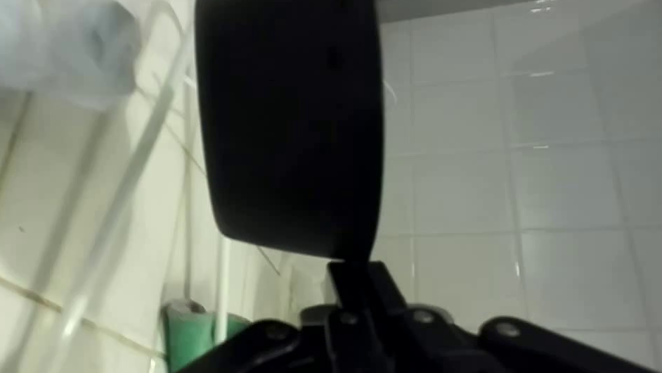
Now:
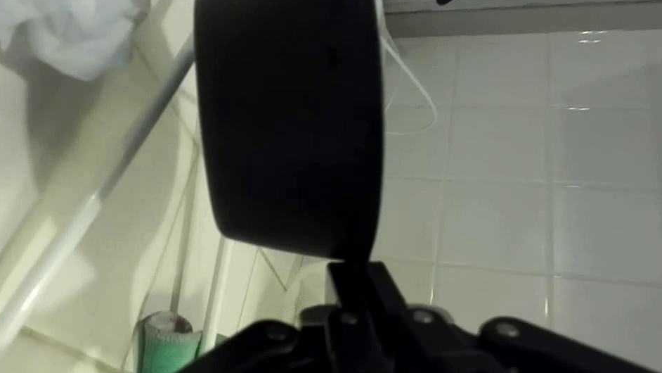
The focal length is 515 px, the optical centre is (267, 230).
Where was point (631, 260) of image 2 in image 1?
[587, 208]
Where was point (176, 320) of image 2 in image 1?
[191, 305]
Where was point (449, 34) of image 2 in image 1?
[401, 19]
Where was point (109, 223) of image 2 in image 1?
[129, 226]
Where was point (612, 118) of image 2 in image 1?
[557, 81]
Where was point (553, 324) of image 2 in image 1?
[525, 274]
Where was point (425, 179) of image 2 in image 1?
[395, 158]
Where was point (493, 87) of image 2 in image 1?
[447, 65]
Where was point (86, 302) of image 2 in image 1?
[119, 294]
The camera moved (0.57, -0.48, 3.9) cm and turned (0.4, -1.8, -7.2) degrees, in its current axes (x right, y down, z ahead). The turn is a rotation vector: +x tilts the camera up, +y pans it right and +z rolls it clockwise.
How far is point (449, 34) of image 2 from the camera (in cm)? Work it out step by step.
Same point in image 1: (401, 19)
Lens distortion: small
With the camera's turn undone = (401, 19) rotated by (-0.4, 1.8, 7.2) degrees = (443, 41)
Disparity in y = 41 - 34 = 7 px, too small to triangulate
Estimated depth ≈ 72.9 cm
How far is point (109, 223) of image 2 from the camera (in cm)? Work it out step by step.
Same point in image 1: (129, 226)
Lens distortion: small
With the camera's turn undone = (129, 226) rotated by (-0.4, 1.8, 7.2) degrees = (148, 213)
Disparity in x = 148 - 109 = 39 px
Pixels from centre = 148 - 267 = -119 px
Depth = (focal length * move right - pixels from centre * move ahead) / disparity = (515 * 0.57 - (-119) * 3.9) / 39 = (293.55 - (-464.1)) / 39 = 757.65 / 39 = 19.4 cm
